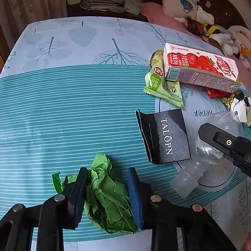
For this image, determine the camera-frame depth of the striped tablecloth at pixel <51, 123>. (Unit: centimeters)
It's 13.7 cm away.
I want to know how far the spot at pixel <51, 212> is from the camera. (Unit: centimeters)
Somewhere near 5.5 cm.
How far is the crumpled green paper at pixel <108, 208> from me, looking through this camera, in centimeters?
It's roughly 9.1 cm from the lens.
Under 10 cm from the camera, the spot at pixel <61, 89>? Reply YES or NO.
NO
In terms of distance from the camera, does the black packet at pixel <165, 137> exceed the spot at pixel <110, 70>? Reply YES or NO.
NO
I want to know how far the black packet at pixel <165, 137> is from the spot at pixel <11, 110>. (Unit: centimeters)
They're about 18.4 cm apart.
